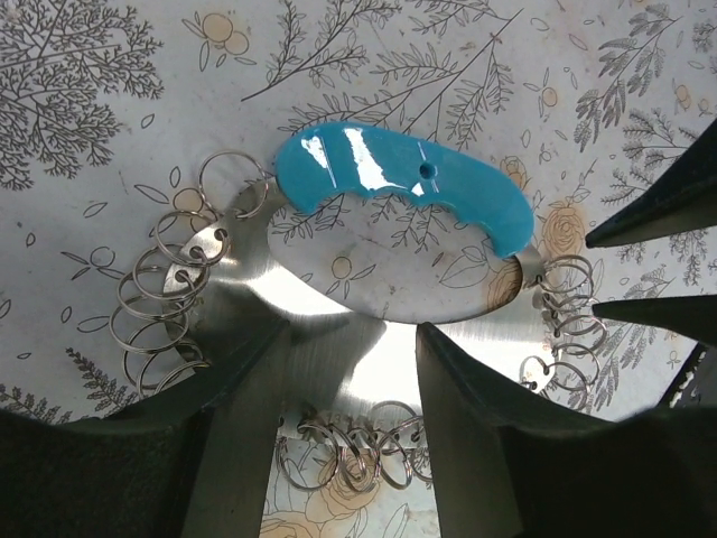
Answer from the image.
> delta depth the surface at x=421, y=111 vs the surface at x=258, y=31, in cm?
~2.5 centimetres
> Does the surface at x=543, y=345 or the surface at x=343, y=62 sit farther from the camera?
the surface at x=543, y=345
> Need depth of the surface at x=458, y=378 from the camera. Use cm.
~9.5 centimetres
